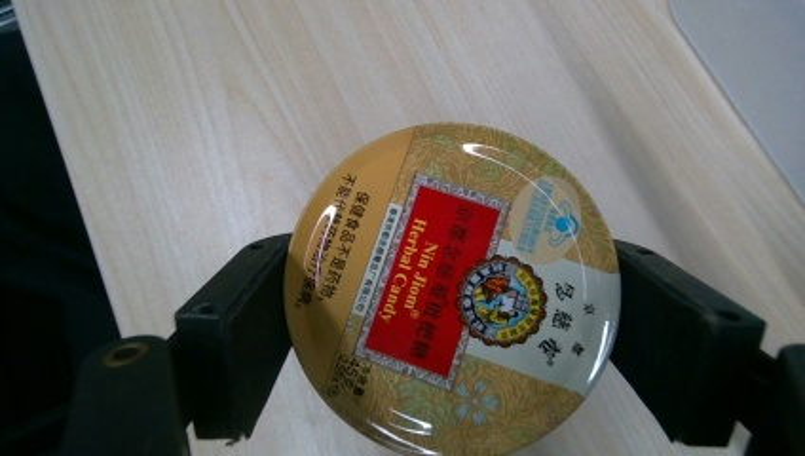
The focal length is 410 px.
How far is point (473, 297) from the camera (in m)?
0.072
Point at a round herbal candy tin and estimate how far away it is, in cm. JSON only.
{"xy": [454, 282], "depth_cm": 7.3}
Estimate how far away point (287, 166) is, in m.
0.151
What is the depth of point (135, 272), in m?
0.147
